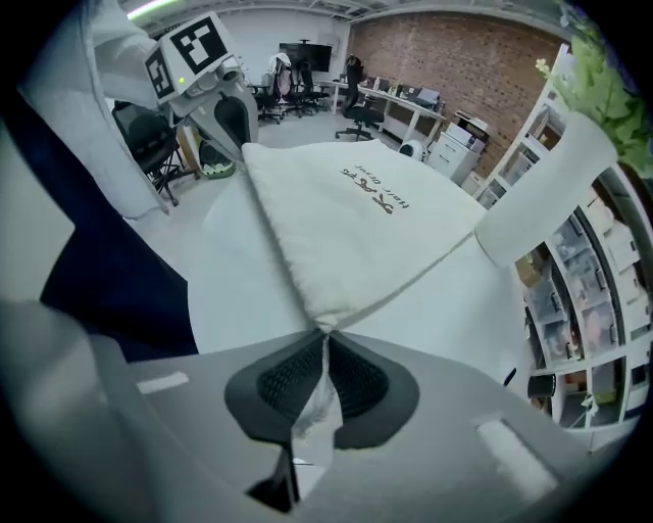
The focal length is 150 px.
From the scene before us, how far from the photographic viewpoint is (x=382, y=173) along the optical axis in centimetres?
20.8

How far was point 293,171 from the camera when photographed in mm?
181

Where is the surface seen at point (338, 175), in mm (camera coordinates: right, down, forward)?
(17, -105, 189)

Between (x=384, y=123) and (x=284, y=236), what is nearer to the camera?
(x=284, y=236)

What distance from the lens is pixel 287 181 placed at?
6.59 inches

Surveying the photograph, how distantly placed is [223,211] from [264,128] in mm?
2958

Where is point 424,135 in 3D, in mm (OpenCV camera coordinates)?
(1551, -1865, 1792)

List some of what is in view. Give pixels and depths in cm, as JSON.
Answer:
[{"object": "bag", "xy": [357, 226], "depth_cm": 15.1}]

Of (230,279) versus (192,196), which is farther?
(192,196)

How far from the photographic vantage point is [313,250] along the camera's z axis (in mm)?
135

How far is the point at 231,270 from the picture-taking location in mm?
129

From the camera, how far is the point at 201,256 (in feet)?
0.429

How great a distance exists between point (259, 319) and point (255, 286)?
0.092 feet

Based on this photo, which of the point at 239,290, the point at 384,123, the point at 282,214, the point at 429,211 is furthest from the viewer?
the point at 384,123

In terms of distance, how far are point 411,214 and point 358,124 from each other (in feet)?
8.141

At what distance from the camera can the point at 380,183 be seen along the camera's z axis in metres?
0.192

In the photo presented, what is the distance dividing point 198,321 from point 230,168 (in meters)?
1.556

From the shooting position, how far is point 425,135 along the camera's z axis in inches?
69.95
